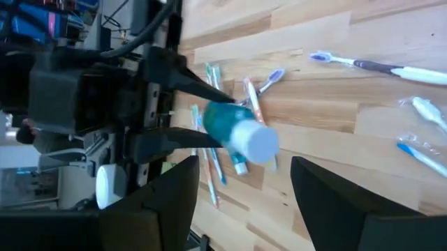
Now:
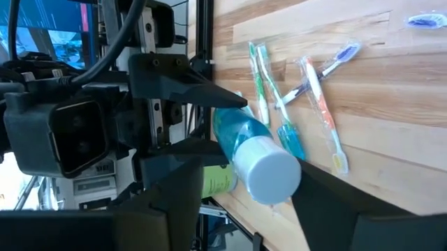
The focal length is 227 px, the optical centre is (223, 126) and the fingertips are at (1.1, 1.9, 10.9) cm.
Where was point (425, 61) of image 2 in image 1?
[322, 84]
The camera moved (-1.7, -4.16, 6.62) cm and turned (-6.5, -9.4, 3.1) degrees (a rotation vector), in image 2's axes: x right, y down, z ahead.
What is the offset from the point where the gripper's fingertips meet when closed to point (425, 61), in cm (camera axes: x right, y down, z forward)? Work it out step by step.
In image 1: (322, 84)
Lens distortion: small
Corrected for the turn = (322, 84) rotated by (6.5, 9.4, -3.1) degrees = (371, 44)
Shift in x = 371 - 425 = -54 px
Pixels from centre = 371 - 223 = 148 px
Depth = (focal length * move right - pixels from centre * move ahead) / shift = (227 * (-1.7) - 148 * 6.62) / (-54) = (-385.9 - 979.76) / (-54) = -1365.66 / (-54) = 25.3 cm
Right of the camera ~ 22.7 cm
Down from the camera ~ -7.3 cm
From the fingertips = (right, down, depth) - fingertips = (22.7, -7.3, 25.3) - (1.1, 1.9, 10.9) = (21.6, -9.2, 14.4) cm
If I closed now, would that point be between the fingertips? no
